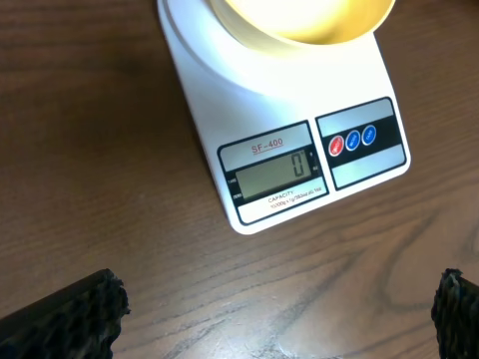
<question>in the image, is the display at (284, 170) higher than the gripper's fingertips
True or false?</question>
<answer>True.</answer>
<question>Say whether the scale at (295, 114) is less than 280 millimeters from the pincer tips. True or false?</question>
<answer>True.</answer>
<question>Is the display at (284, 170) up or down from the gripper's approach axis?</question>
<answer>Down.</answer>
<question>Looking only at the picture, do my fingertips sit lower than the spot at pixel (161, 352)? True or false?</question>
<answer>False.</answer>
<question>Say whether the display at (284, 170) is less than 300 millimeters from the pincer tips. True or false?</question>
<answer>True.</answer>
